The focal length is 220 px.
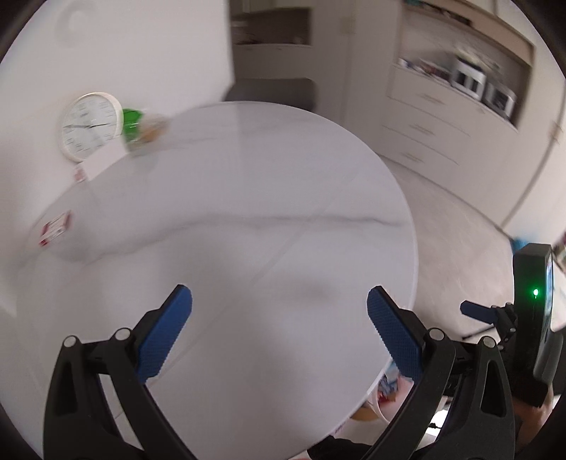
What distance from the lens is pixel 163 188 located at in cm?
48.0

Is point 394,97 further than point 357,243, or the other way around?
point 394,97

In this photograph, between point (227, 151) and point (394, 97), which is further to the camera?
point (394, 97)

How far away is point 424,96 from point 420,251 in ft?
4.066

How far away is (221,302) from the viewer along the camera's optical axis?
0.309 metres

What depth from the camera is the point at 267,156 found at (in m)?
0.550

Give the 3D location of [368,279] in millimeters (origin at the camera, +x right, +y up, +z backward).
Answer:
(146, -79, -328)

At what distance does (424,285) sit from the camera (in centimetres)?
107.1

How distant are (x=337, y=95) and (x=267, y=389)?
86.24 inches

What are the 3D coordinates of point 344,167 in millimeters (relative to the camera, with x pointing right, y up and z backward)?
(167, 162, -519)

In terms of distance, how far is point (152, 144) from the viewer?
646mm

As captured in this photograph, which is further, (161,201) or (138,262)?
(161,201)

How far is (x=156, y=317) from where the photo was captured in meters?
0.078

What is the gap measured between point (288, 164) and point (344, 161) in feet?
0.494

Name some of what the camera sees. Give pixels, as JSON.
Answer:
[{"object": "small red-and-white card", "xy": [55, 227]}, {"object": "clock", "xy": [88, 127]}]

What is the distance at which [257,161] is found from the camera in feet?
1.757

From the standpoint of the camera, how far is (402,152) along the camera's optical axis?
5.572 ft

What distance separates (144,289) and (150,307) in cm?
3.9
